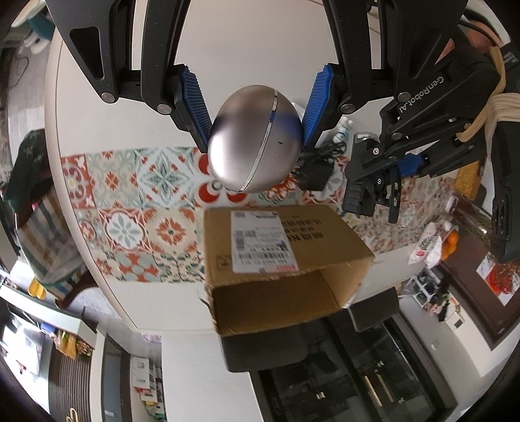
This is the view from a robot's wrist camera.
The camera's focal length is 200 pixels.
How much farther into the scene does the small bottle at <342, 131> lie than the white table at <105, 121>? 7.6 centimetres.
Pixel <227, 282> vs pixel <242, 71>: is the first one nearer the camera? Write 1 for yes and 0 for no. 1
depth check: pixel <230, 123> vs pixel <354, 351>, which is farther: Pixel <354, 351>.
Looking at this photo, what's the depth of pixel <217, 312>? 28.7 centimetres.
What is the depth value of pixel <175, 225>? 32.0 centimetres.
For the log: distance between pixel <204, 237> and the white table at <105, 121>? 22.5 centimetres.
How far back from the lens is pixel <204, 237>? 25.2 centimetres.
